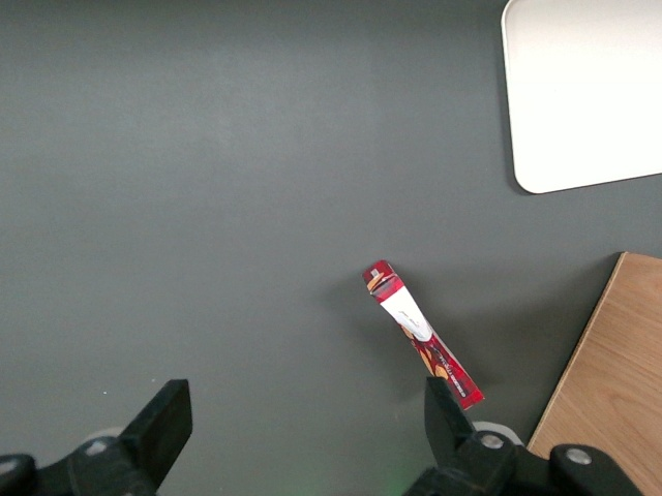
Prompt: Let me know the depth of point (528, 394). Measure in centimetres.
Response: 63.5 cm.

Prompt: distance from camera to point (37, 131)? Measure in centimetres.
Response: 56.1 cm.

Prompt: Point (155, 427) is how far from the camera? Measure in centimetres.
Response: 11.9 cm.

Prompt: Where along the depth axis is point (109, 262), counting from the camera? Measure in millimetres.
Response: 596 mm.

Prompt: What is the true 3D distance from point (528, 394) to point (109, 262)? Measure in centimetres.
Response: 68.0 cm.

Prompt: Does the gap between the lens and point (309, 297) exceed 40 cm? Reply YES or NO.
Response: YES.

